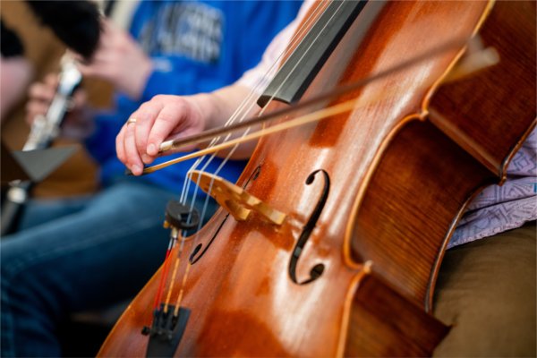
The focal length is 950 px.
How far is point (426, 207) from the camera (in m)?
1.14
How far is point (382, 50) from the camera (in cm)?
118.5
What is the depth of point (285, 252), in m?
1.05
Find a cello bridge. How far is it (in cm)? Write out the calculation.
Location: (235, 198)
Endpoints: (190, 174), (282, 223)
Apparent span = √((282 − 190)² + (223 − 174)²) = 104 px
Physical span ≈ 12.1 cm
Distance = focal length × physical span / apparent span = 950 × 12.1 / 104 = 110.5 cm
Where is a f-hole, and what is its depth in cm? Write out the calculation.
Location: (309, 230)
Endpoints: (299, 284), (322, 170)
Apparent span = √((322 − 299)² + (284 − 170)²) = 116 px
Physical span ≈ 12.9 cm
Distance = focal length × physical span / apparent span = 950 × 12.9 / 116 = 105.6 cm
